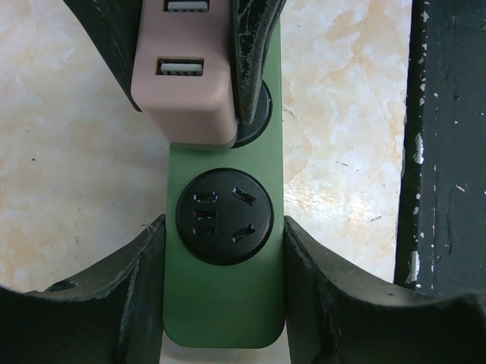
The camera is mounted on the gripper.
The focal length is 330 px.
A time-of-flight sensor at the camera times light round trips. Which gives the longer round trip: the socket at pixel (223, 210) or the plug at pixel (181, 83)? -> The socket
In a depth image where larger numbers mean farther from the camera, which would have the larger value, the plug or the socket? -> The socket
